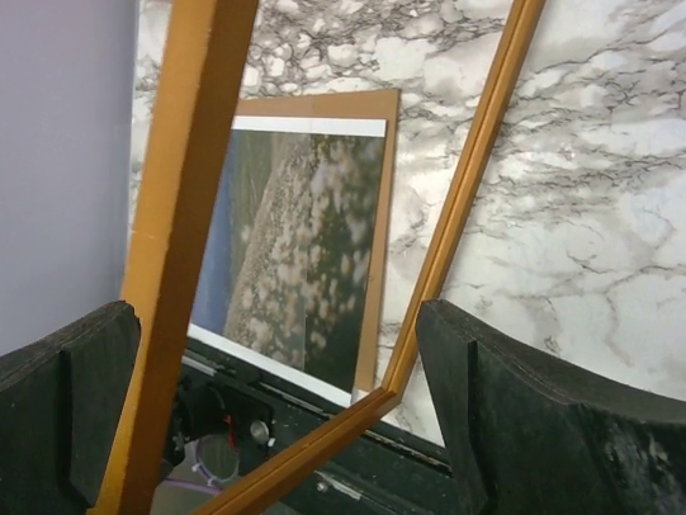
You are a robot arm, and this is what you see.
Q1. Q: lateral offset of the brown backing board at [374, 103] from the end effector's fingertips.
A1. Close to 0.084 meters to the right.

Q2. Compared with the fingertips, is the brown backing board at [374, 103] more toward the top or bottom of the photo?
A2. The brown backing board at [374, 103] is nearer the top of the photo than the fingertips.

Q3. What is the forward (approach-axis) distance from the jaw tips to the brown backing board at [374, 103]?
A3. Close to 0.339 meters.

